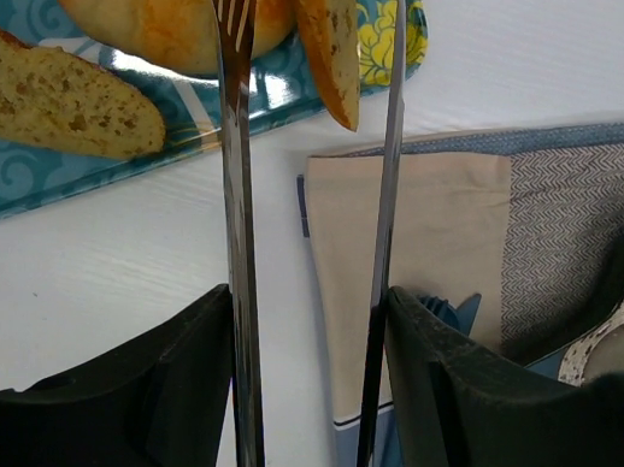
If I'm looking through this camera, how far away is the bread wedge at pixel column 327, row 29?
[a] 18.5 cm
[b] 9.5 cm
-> a
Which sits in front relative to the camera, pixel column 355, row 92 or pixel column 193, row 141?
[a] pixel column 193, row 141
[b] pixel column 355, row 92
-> b
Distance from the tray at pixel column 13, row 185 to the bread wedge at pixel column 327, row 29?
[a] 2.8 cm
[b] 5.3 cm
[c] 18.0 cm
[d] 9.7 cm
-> c
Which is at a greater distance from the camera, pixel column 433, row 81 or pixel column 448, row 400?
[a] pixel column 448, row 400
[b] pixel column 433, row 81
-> b
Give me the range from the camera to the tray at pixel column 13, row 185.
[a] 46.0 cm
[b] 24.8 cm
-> b
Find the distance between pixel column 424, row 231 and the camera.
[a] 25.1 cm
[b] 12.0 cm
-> a
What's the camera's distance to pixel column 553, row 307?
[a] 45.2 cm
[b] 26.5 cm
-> b
